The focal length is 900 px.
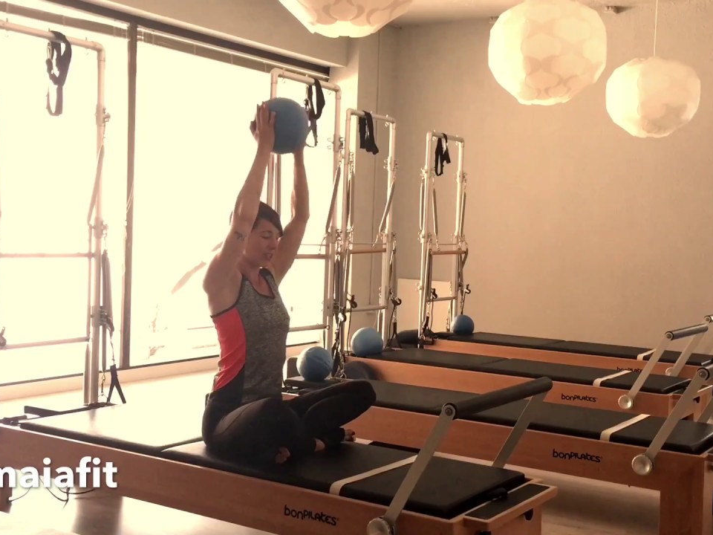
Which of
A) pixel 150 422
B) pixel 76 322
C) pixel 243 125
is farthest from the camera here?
pixel 243 125

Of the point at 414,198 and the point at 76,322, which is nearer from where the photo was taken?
the point at 76,322

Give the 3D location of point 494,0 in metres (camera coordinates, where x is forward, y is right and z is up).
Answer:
(7.08, 1.09, 2.11)

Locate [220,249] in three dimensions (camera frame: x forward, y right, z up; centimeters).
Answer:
(276, -41, 6)

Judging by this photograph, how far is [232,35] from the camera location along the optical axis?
6.65 m

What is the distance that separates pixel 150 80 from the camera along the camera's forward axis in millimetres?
6302

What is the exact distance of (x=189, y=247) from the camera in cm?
671

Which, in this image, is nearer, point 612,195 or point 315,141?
point 315,141

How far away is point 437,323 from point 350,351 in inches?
101

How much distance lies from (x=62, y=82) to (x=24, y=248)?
6.75 ft

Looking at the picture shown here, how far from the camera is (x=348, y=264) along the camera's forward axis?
5.13 meters

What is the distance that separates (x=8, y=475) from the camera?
3.29 meters

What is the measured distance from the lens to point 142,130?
626 cm

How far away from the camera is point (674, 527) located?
3.12m

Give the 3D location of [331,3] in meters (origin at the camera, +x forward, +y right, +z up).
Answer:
(2.59, -0.07, 0.76)

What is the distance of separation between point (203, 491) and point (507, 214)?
17.4 feet

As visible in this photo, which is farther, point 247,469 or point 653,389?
point 653,389

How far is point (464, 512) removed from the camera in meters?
2.47

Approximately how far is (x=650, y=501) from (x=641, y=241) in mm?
3699

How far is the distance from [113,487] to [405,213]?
216 inches

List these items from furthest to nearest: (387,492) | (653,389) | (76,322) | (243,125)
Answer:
(243,125), (76,322), (653,389), (387,492)

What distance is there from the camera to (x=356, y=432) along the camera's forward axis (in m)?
3.94

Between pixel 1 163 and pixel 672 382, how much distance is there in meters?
3.99
